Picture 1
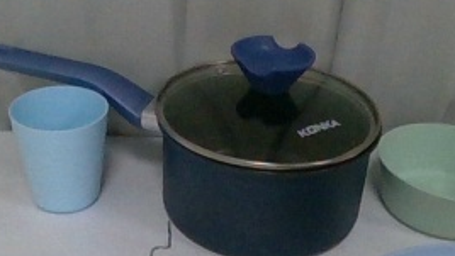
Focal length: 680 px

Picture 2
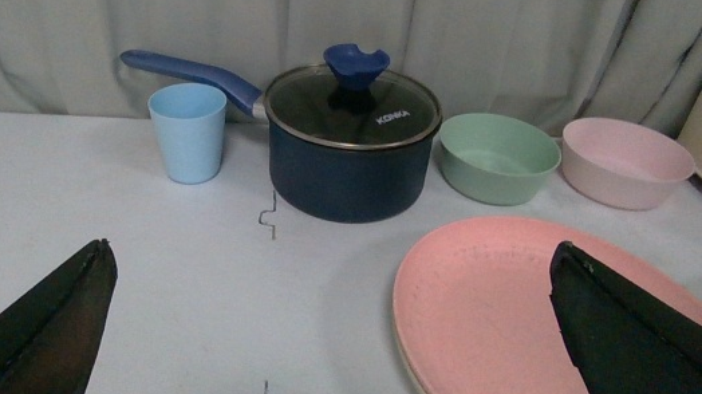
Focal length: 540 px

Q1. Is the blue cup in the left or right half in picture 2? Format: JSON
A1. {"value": "left"}

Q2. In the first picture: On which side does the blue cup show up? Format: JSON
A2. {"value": "left"}

